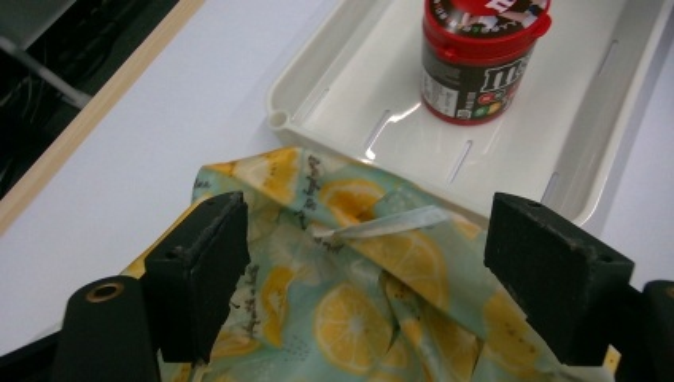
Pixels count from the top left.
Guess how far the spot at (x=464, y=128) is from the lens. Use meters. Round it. Approximately 0.25 m.
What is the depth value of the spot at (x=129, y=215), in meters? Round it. Roughly 0.28 m.
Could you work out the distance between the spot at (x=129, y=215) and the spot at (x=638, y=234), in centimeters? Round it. 35 cm
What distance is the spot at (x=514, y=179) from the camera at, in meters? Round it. 0.22 m or so.
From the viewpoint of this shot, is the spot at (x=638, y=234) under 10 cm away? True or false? False
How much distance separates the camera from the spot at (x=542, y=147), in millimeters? It's roughly 227 mm from the lens.
